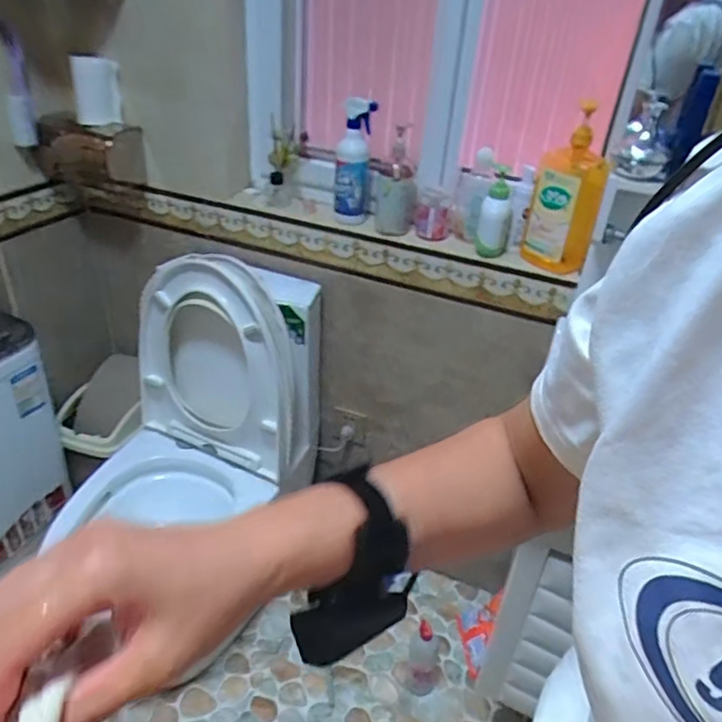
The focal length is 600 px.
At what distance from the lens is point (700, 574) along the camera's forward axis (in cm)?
21.0

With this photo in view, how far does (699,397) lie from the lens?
0.712 feet

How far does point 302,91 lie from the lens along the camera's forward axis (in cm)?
132.1

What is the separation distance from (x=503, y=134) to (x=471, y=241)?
0.249m

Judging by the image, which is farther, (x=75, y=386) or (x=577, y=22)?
(x=75, y=386)

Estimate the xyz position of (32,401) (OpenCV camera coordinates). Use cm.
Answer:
(-70.2, 8.7, 128.0)

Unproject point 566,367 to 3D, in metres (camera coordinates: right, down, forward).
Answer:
(0.100, 0.003, 0.292)

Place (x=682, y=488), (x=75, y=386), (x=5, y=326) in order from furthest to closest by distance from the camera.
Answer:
(x=75, y=386), (x=5, y=326), (x=682, y=488)

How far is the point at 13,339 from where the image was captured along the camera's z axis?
3.887 ft

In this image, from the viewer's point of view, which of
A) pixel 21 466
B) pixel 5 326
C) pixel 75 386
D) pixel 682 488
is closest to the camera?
pixel 682 488

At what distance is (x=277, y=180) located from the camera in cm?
127.5

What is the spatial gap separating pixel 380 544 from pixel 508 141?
1.133 metres

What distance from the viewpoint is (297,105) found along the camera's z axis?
1.311m

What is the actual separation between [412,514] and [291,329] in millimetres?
901

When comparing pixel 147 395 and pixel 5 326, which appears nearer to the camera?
pixel 5 326

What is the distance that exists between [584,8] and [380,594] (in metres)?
1.311

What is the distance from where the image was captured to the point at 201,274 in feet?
3.718

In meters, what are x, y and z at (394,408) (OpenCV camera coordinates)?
(0.077, 0.111, 1.394)

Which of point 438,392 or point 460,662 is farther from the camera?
point 460,662

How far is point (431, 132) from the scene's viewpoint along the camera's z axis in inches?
45.99

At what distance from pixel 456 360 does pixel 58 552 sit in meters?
1.017

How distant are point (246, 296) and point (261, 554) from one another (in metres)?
0.881

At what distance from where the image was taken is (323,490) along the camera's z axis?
346 millimetres
